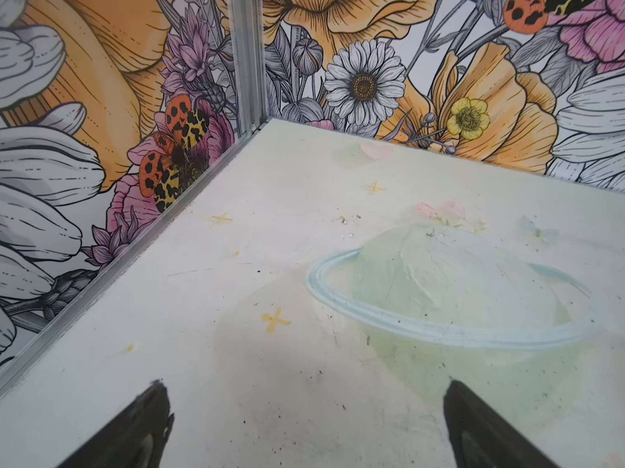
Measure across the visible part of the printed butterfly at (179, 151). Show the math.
Actual size ≈ 14.0 cm
Opposite edges: (155, 200), (200, 110)
Size in the image = √((200 − 155)² + (200 − 110)²) = 101 px
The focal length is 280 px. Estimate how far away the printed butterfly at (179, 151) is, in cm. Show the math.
Distance from the camera = focal length × actual size / size in the image = 280 × 14.0 / 101 = 38.8 cm
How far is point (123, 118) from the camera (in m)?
0.294
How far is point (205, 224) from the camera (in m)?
0.312
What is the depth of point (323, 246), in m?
0.299
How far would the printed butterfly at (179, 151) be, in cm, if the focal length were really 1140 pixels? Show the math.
Distance from the camera = focal length × actual size / size in the image = 1140 × 14.0 / 101 = 158.0 cm
